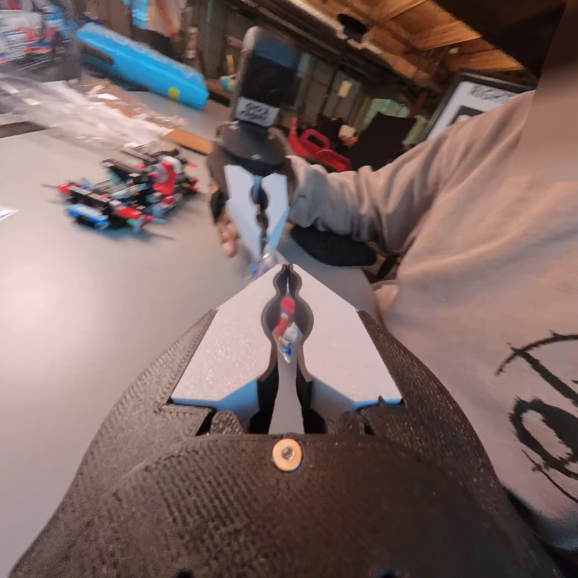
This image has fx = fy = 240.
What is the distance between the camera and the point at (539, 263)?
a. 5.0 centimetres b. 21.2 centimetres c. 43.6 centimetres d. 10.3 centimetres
b.
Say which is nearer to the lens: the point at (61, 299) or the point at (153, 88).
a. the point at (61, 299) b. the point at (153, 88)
a.
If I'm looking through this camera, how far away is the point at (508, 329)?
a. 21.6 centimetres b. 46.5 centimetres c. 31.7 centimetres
a.
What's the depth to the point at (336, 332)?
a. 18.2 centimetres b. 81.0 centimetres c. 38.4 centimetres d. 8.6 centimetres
d.
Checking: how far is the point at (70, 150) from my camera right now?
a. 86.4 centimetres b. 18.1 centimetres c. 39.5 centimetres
c.
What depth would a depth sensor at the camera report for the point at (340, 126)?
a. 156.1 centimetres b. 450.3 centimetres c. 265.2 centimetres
b.
